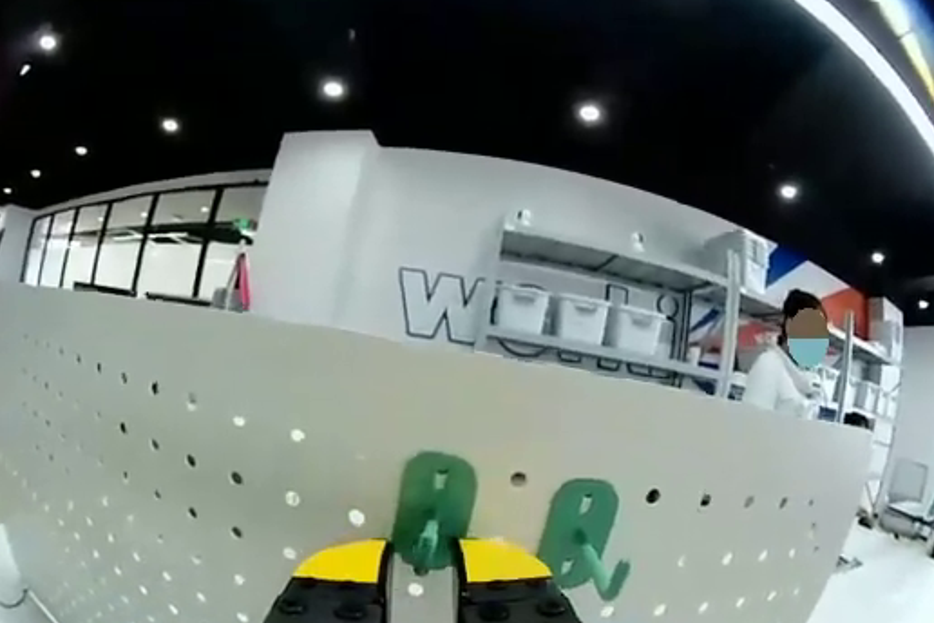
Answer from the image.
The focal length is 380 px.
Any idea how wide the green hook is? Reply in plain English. The true width of the green hook is 2.5 centimetres.
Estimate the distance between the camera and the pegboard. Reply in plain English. In this image, the depth of the pegboard is roughly 14.2 centimetres.
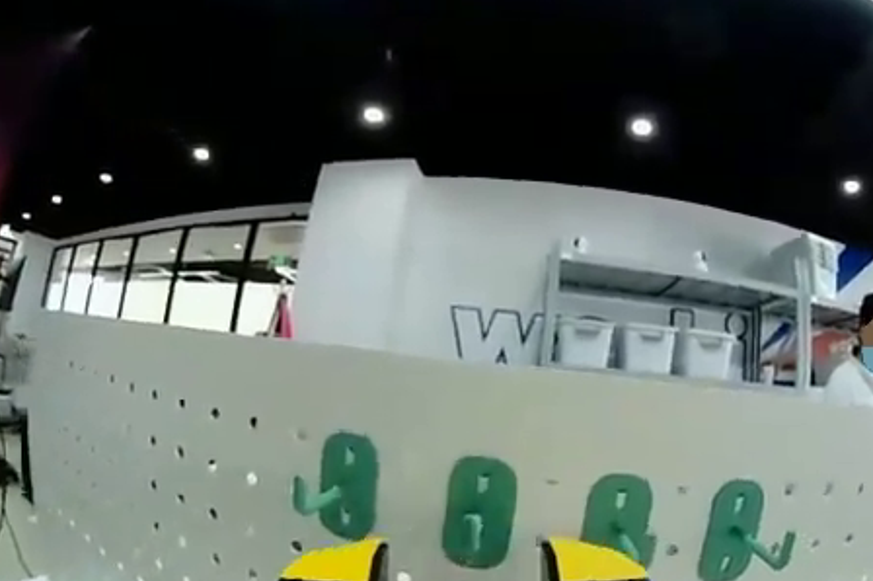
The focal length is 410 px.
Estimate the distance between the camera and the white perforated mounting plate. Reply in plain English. In this image, the depth of the white perforated mounting plate is roughly 17.6 centimetres.
